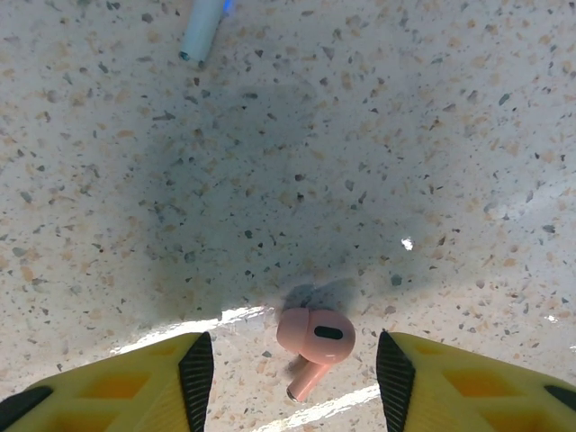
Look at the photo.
Question: In this photo, does the loose pink earbud at (315, 337) lie less than 2.4in from the point the shot was taken from? Reply YES or NO.
Answer: NO

Question: So how far away from us is pixel (430, 157) in this picture? Answer in inches. Number only.
Answer: 3.8

Question: Need depth of pixel (90, 303) from the camera. Answer in inches. Number only.
Answer: 3.9

Question: Out of pixel (100, 108) and pixel (421, 312), which one is the farther away?
Answer: pixel (421, 312)

